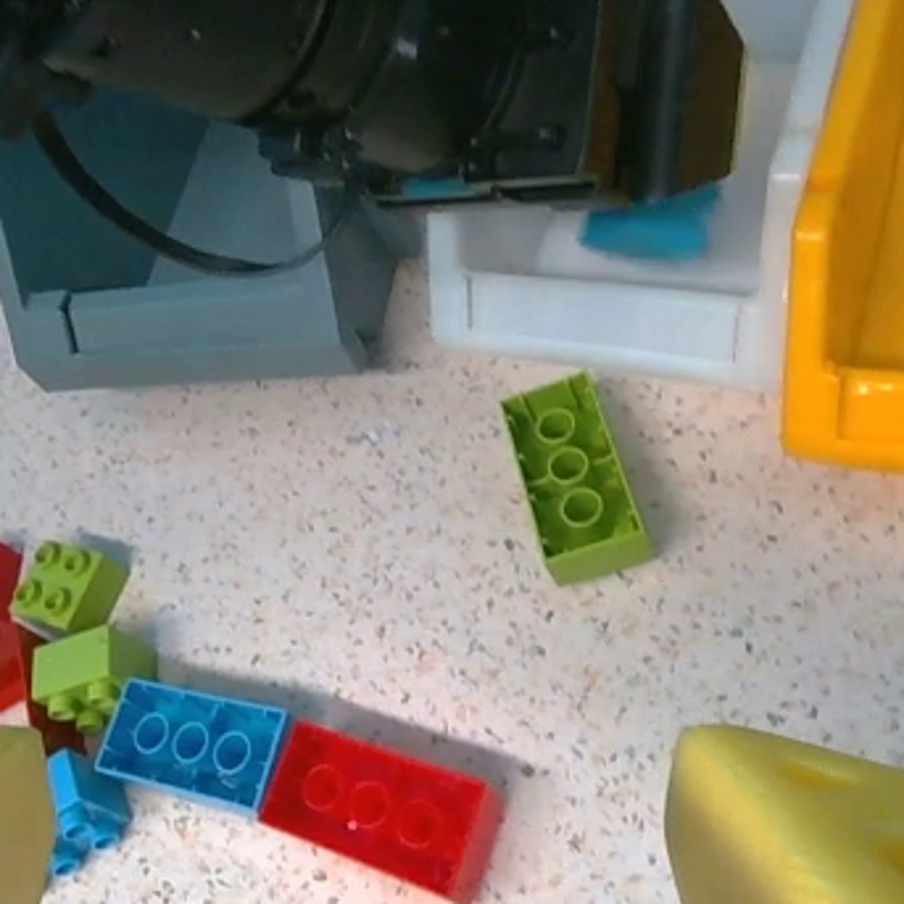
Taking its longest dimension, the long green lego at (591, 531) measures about 0.07 m.
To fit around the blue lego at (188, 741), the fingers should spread 0.03 m.
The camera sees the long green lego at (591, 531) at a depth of 0.32 m.
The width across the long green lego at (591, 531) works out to 0.03 m.
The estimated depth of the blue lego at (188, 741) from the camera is 0.33 m.
